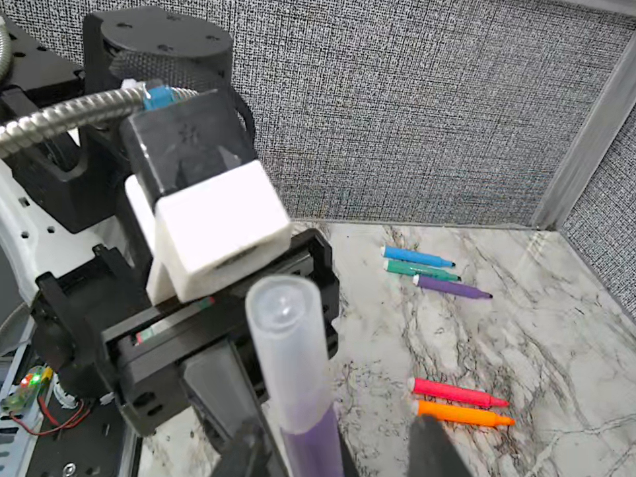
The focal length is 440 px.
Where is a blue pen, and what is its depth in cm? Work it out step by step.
Pixel: (404, 254)
Endpoints: (383, 251), (454, 264)
Span in pixels = √((454 - 383)² + (264 - 251)²) = 72 px
Real span ≈ 11.6 cm
Depth = focal length × real span / span in pixels = 440 × 11.6 / 72 = 70.9 cm
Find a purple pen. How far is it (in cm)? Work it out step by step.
Pixel: (452, 287)
Endpoints: (412, 279), (491, 295)
Span in pixels = √((491 - 412)² + (295 - 279)²) = 81 px
Real span ≈ 12.5 cm
Depth = focal length × real span / span in pixels = 440 × 12.5 / 81 = 67.9 cm
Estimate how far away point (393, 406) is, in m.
0.51
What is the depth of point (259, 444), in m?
0.09
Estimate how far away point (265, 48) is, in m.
0.64
